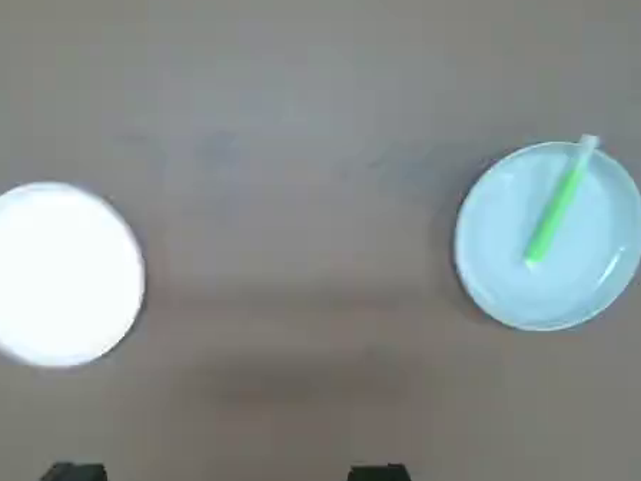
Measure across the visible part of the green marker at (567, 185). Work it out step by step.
Physical size ≈ 13.3 cm
Endpoints: (529, 265), (591, 136)
Size in the image = √((591 − 529)² + (265 − 136)²) = 143 px
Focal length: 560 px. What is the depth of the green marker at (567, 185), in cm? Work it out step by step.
Distance from the camera = focal length × physical size ÷ size in the image = 560 × 13.3 ÷ 143 = 52.1 cm
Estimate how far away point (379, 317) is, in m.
0.574
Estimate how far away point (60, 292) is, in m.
0.563
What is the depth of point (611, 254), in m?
0.555
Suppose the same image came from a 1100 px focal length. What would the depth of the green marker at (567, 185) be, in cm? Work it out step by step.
Distance from the camera = focal length × physical size ÷ size in the image = 1100 × 13.3 ÷ 143 = 102.3 cm
